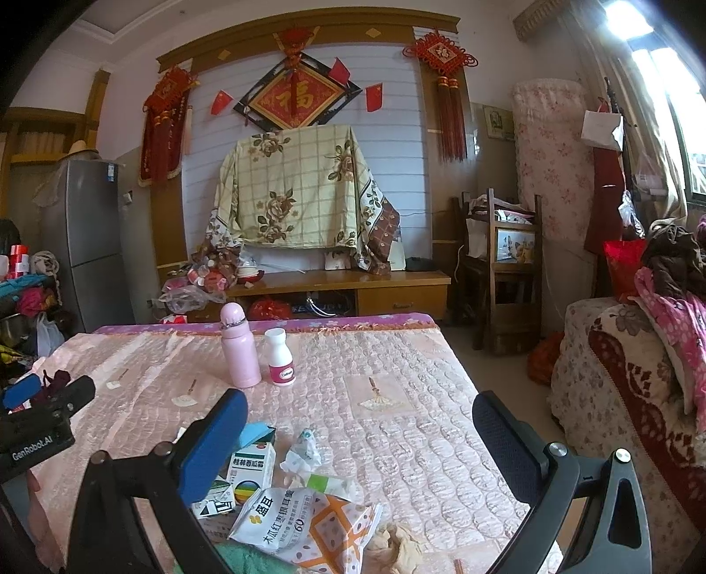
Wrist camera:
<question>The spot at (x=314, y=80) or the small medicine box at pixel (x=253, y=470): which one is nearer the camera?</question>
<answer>small medicine box at pixel (x=253, y=470)</answer>
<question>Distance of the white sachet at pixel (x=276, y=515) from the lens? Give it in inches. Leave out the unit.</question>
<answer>7.6</answer>
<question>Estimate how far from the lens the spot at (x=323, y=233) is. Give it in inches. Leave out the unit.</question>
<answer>62.9</answer>
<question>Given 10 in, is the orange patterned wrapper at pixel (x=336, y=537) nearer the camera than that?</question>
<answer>yes</answer>
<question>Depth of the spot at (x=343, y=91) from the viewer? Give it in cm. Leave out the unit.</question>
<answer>138.3</answer>
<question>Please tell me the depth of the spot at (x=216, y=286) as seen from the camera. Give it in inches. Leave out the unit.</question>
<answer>56.6</answer>
